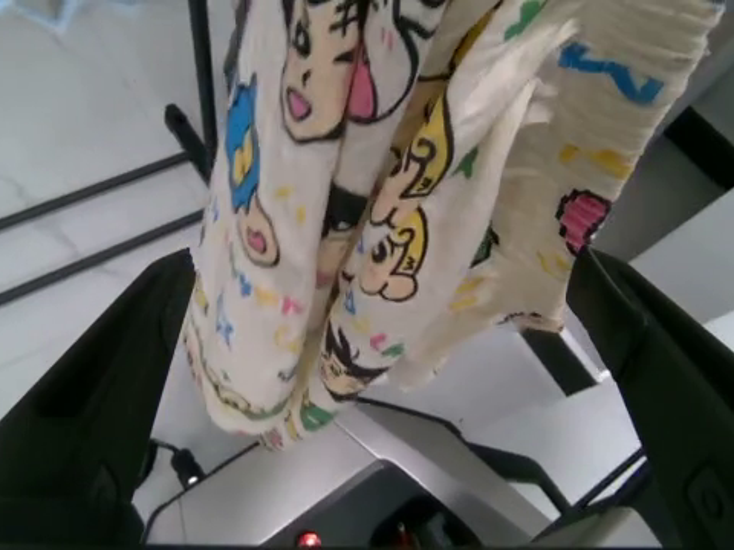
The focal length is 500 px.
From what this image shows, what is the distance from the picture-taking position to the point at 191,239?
0.913m

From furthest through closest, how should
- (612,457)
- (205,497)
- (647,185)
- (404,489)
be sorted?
(647,185), (612,457), (404,489), (205,497)

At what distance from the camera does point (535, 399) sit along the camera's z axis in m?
0.944

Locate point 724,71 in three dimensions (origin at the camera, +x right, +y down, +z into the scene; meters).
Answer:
(0.731, -0.419, 1.045)

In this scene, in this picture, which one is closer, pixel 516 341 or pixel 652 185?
pixel 516 341

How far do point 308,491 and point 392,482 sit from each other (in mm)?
100

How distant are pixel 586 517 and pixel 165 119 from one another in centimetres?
100.0

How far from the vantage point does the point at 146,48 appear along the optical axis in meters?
1.116

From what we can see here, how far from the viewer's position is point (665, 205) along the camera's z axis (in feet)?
4.053

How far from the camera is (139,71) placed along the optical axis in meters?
1.079

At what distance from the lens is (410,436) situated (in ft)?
1.955

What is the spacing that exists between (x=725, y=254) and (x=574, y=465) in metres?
0.486

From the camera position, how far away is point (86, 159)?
0.948 meters

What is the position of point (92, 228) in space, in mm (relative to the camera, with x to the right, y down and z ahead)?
(-506, -86, 885)

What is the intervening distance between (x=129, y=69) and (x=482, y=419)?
41.17 inches

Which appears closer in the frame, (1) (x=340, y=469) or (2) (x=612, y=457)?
(1) (x=340, y=469)

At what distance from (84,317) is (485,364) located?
72.3 cm

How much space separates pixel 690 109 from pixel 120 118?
1348mm

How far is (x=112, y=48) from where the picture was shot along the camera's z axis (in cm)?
109.3

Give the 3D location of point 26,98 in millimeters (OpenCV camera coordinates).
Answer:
(-703, -366, 982)

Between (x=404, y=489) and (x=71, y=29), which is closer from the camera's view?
(x=404, y=489)

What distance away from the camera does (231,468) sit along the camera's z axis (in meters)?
0.527

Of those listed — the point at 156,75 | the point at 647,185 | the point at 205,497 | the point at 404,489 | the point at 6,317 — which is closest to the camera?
the point at 205,497
